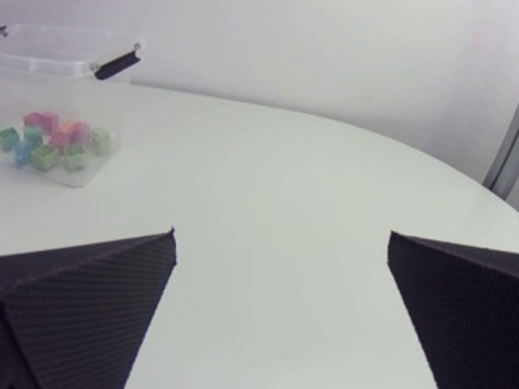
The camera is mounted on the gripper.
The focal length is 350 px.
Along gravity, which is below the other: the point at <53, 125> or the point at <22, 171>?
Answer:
the point at <22, 171>
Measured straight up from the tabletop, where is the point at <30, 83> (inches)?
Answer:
5.7 in
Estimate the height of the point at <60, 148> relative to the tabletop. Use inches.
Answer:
2.4 in
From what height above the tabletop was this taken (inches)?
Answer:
11.1 in
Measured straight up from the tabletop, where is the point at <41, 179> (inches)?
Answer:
0.0 in
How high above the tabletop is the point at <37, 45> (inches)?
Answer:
5.7 in
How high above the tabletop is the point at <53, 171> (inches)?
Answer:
0.7 in
